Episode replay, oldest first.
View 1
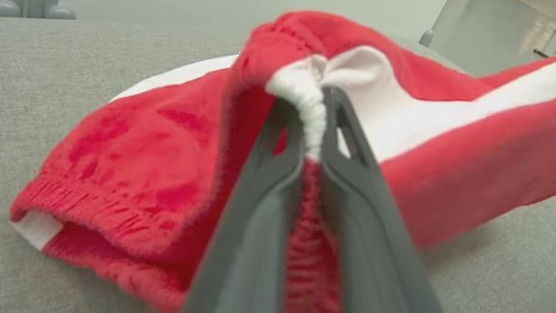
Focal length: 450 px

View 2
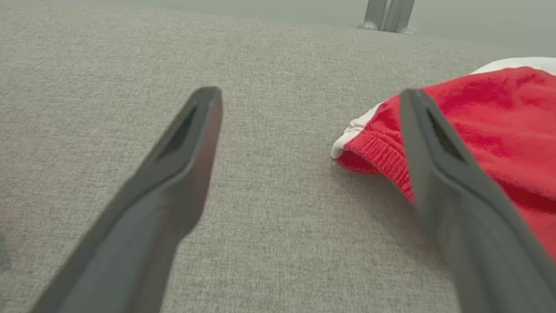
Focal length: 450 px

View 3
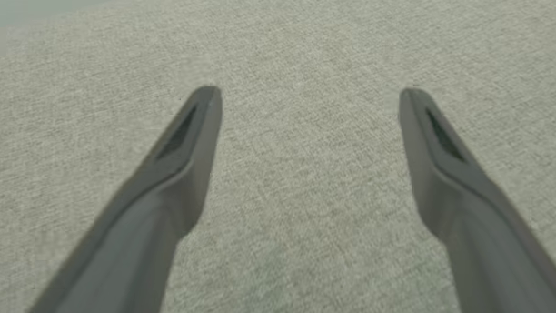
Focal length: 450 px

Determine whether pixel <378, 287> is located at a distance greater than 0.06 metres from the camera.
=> yes
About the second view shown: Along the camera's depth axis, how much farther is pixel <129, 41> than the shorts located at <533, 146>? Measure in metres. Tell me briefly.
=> Close to 0.121 metres.
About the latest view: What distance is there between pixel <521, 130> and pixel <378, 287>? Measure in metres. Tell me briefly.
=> That's roughly 0.092 metres.
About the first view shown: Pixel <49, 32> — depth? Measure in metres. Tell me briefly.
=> Pixel <49, 32> sits about 0.350 metres away.
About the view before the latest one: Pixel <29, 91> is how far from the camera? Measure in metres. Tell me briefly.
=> About 0.313 metres from the camera.
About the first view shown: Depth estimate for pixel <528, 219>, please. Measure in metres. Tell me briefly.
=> It's roughly 0.374 metres from the lens.
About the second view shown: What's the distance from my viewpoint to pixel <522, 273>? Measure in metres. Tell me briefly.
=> Roughly 0.066 metres.
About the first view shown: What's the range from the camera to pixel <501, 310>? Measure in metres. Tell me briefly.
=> 0.289 metres.
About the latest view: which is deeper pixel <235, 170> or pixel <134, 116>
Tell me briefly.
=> Pixel <134, 116>.
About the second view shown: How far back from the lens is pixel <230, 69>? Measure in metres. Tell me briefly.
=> I'd estimate 0.351 metres.
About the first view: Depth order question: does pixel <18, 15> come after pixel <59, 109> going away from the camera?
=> yes
